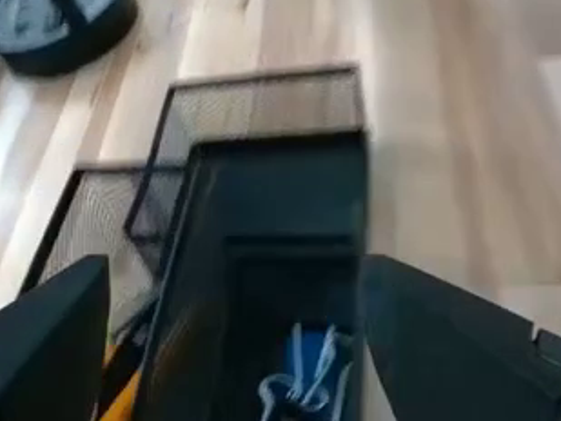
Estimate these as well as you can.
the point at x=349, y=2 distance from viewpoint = 42.8 cm
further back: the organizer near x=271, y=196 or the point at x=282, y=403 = The organizer near x=271, y=196
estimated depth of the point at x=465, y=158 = 32.1 cm
